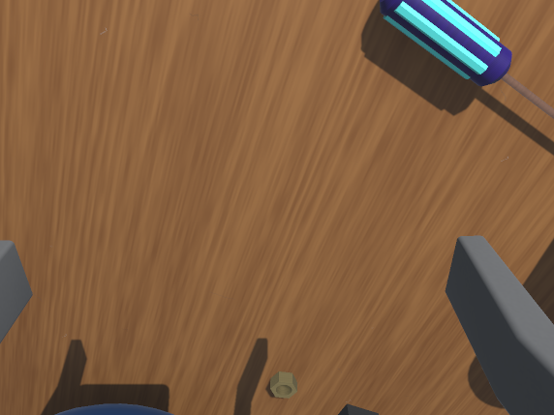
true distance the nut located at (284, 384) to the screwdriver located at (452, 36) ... 23.4 cm.
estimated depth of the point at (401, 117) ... 22.1 cm.
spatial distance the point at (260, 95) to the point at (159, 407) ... 24.7 cm.
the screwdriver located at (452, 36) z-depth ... 18.4 cm.
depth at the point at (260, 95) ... 21.6 cm.
